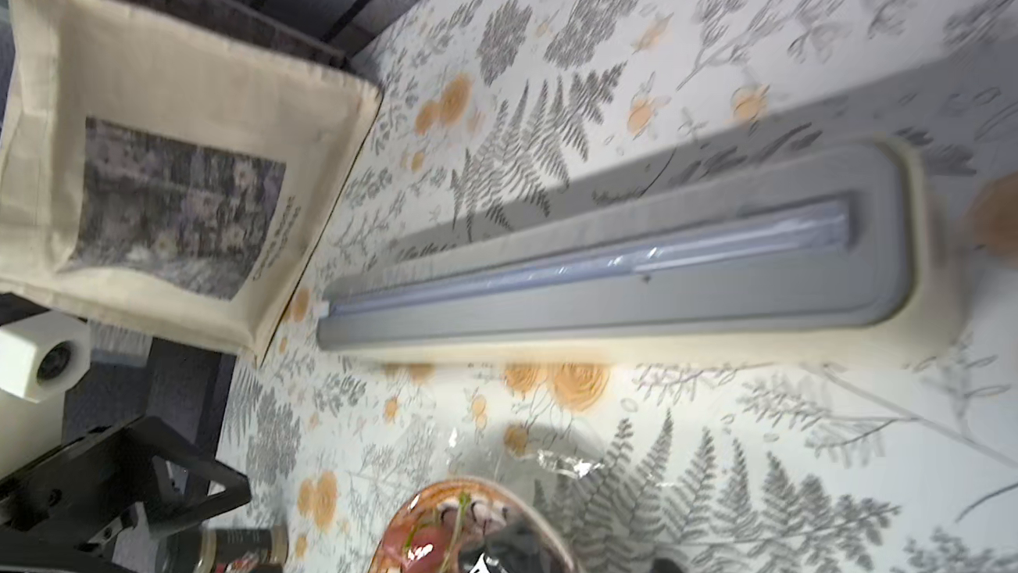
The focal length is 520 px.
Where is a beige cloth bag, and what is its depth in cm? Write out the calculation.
Pixel: (180, 142)
Endpoints: (115, 324), (195, 26)
Size in pixels = √((195 − 115)² + (324 − 26)²) = 309 px
Real size ≈ 30.4 cm
Depth = focal length × real size ÷ size in pixels = 520 × 30.4 ÷ 309 = 51.2 cm
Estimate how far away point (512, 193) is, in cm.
35.2
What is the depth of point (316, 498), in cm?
47.4
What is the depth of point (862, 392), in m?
0.182
